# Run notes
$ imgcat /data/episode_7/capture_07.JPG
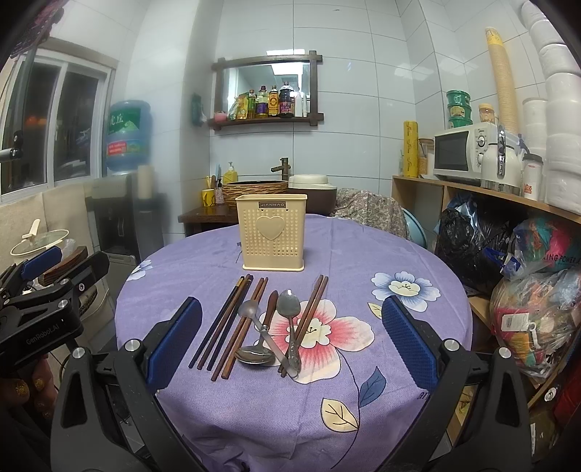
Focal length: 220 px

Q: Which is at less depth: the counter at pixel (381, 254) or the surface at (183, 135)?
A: The counter at pixel (381, 254) sits closer.
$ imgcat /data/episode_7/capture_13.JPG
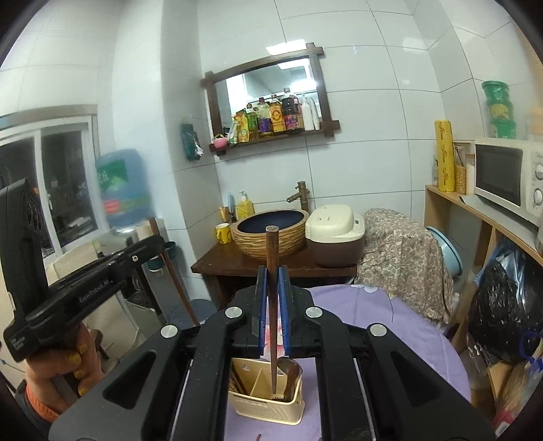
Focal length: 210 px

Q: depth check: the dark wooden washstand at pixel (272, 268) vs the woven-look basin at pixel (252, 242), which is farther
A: The woven-look basin.
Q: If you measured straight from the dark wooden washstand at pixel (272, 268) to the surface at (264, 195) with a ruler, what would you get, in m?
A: roughly 1.160 meters
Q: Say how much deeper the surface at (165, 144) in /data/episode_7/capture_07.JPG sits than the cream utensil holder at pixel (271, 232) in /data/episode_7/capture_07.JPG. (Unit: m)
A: Looks like 0.588 meters.
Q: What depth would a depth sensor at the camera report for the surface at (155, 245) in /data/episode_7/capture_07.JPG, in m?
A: Maybe 1.106 meters.
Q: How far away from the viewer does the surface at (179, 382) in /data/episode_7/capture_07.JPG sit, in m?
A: The depth is 0.185 meters.
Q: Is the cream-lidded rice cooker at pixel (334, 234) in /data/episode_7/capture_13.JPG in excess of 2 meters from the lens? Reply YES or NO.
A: NO.
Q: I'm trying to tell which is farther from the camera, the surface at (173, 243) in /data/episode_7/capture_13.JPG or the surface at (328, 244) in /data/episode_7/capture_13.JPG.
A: It would be the surface at (173, 243) in /data/episode_7/capture_13.JPG.
